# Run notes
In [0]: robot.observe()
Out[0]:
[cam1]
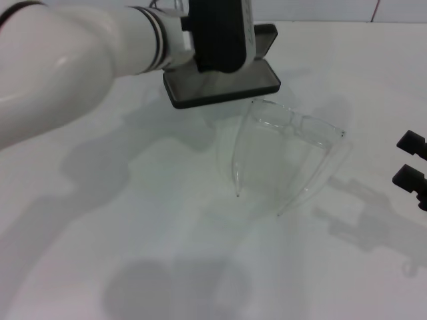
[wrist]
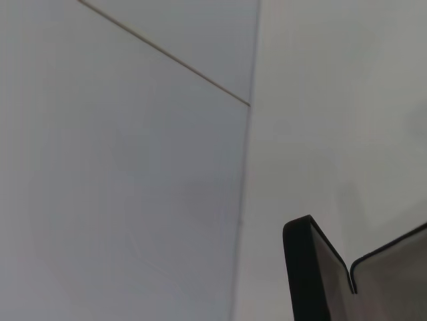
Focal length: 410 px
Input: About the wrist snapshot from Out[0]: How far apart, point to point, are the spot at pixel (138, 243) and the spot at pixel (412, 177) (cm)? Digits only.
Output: 22.4
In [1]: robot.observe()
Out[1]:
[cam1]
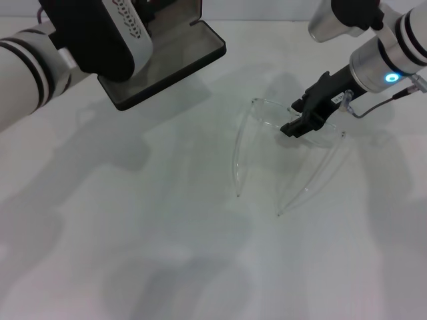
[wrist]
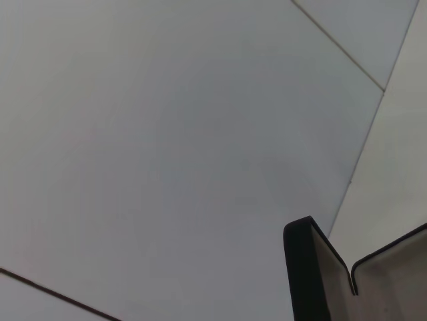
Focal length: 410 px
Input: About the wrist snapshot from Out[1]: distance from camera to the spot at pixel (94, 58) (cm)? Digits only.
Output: 34.6
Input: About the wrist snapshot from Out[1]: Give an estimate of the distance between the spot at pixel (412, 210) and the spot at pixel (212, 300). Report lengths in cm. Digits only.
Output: 22.3
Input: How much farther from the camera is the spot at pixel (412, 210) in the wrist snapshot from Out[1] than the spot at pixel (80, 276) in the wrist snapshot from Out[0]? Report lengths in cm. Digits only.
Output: 12.0
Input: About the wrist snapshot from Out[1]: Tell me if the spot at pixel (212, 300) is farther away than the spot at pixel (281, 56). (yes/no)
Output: No.
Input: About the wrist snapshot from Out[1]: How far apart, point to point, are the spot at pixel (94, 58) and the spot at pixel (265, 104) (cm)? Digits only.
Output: 18.8
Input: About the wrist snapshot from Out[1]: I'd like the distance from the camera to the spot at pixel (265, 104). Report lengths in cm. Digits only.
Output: 44.6
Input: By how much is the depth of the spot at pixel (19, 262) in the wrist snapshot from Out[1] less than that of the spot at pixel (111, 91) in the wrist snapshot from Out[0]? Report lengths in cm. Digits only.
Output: 4.6
